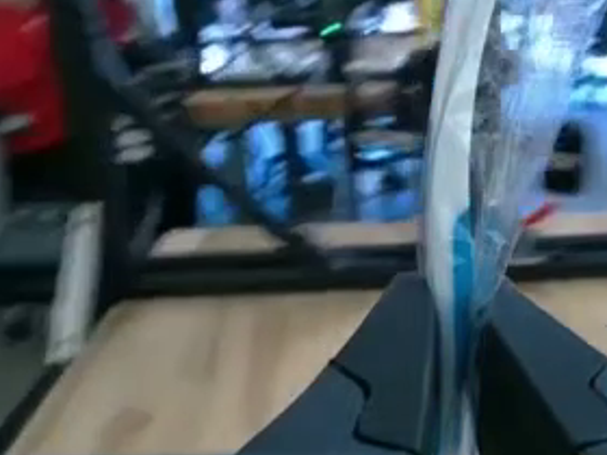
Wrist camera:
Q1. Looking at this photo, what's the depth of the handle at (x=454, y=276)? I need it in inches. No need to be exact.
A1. 4

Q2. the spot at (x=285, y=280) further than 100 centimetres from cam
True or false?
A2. false

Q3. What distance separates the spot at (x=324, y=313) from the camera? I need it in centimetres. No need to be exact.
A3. 69

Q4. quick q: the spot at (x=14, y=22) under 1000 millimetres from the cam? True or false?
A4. false

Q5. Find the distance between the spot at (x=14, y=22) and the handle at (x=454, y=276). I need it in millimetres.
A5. 2165

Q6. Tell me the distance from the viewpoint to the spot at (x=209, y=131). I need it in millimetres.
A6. 1719

